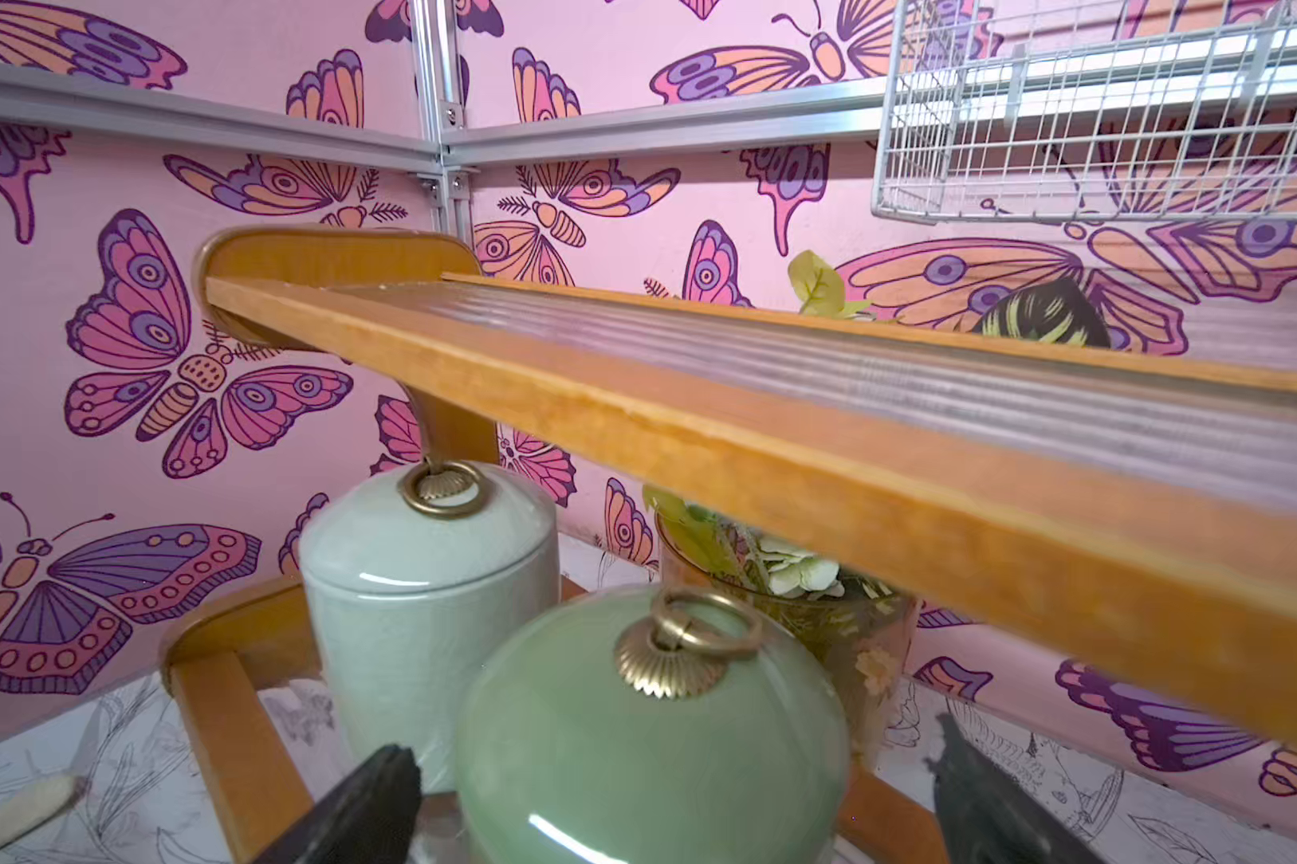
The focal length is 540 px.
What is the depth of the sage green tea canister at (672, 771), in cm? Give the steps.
Physical span ≈ 7.1 cm
Edges: (456, 771), (848, 771)
Span in pixels = 848 − 456 = 392 px
Distance from the camera = focal length × physical span / span in pixels = 540 × 7.1 / 392 = 9.8 cm
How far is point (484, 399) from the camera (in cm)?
8.2
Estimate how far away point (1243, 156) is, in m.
0.29
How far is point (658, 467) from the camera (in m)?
0.06
